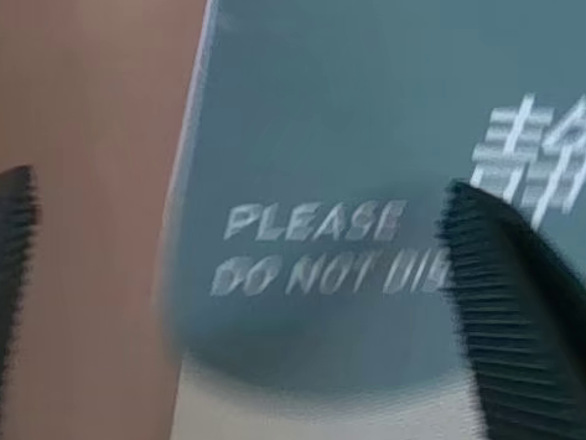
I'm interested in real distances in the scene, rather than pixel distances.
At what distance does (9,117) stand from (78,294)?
13.2cm

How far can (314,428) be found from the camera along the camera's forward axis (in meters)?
0.338

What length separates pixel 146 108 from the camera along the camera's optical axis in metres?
0.415

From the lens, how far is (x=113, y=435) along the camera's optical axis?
1.891 ft

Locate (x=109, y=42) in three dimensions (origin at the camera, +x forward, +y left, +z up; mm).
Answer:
(418, 98, 94)

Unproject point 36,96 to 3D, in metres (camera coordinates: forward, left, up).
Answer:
(0.495, 0.165, 0.080)

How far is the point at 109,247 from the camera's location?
0.491 m

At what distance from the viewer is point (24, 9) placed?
470 mm

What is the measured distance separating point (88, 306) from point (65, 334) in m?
0.060

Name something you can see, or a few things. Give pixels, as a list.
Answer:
- sign (423,1)

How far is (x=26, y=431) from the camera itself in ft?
2.370

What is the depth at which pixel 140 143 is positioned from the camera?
0.432 metres

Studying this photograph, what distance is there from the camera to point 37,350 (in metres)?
0.635
